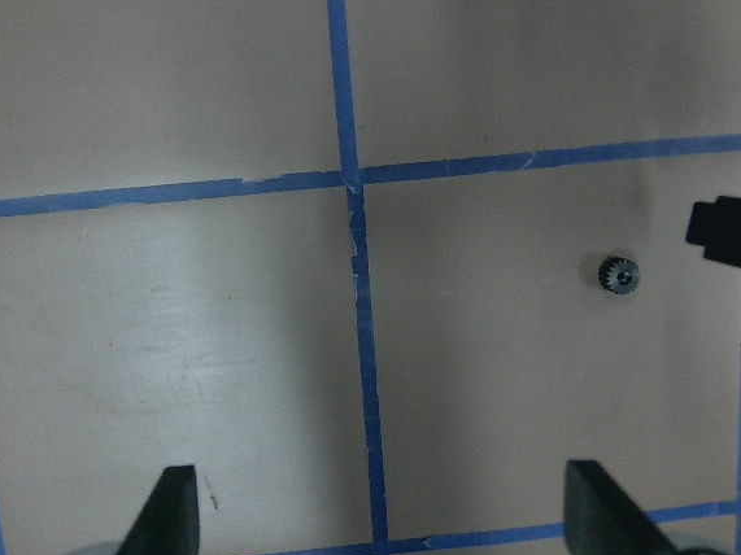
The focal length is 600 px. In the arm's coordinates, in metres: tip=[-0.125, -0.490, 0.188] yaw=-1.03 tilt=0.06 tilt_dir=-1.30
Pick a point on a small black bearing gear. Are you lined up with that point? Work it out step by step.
Small black bearing gear: at (619, 274)
Where the gripper would land: (335, 312)
Gap right in the image ≈ 0.172 m
Gap up in the image ≈ 0.019 m
Image right, in the arm's axes = (cos(yaw), sin(yaw)) = (cos(-1.03), sin(-1.03)) = (0.515, -0.857)
Image up, in the arm's axes = (-sin(yaw), cos(yaw)) = (0.857, 0.515)
Move = gap right · image right + gap up · image up = 0.172 · (0.515, -0.857) + 0.019 · (0.857, 0.515) = (0.105, -0.138) m
Goal = tip + move = (-0.125, -0.490) + (0.105, -0.138) = (-0.020, -0.628) m
Distance to move = √(0.105² + (-0.138)²) = 0.173 m
Lined up (within 0.02 m)? 0.173 ≥ 0.02, so no
